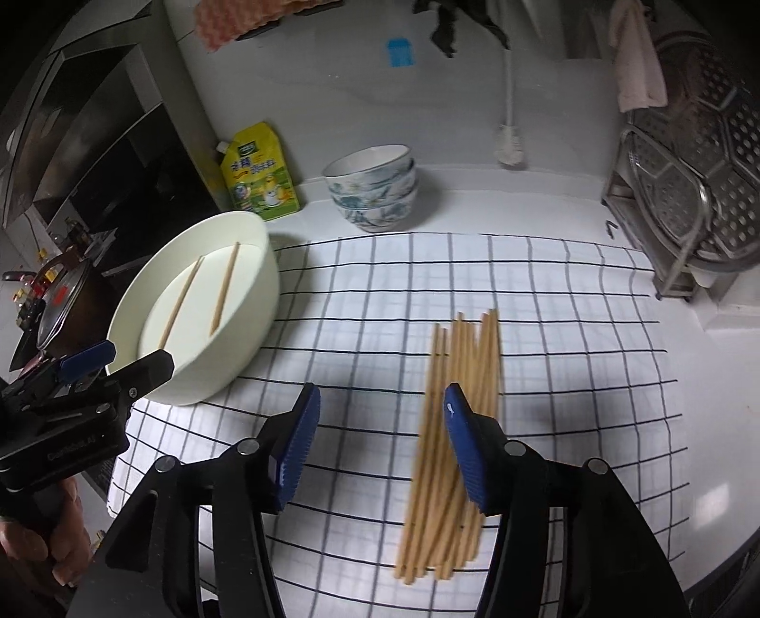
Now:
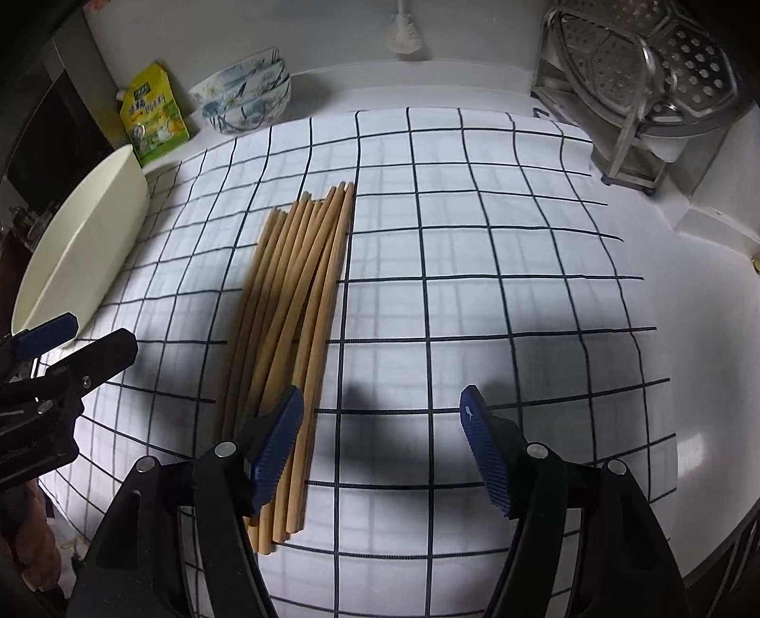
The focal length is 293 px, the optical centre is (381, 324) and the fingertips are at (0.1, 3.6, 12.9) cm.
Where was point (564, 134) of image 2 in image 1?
[635, 267]
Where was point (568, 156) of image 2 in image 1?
[635, 283]
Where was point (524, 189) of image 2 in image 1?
[607, 317]
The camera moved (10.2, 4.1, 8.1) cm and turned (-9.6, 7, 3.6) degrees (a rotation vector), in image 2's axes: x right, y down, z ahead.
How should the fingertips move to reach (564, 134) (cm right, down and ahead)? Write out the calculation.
Same point in image 1: (635, 267)
Lens distortion: too large to triangulate
Depth by eye ≈ 18.2 cm
Right of the camera ≈ 16.4 cm
Down from the camera ≈ -17.0 cm
From the fingertips = (right, down, depth) − fingertips = (16.4, -17.0, 18.2) − (0.1, 3.6, 12.9) = (16.3, -20.6, 5.3) cm
Would closing now pinch that exact spot? no
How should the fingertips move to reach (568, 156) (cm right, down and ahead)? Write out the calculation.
Same point in image 1: (635, 283)
Lens distortion: too large to triangulate
Depth by eye ≈ 19.7 cm
Right of the camera ≈ 17.4 cm
Down from the camera ≈ -15.6 cm
From the fingertips = (right, down, depth) − fingertips = (17.4, -15.6, 19.7) − (0.1, 3.6, 12.9) = (17.3, -19.2, 6.8) cm
Would closing now pinch that exact spot? no
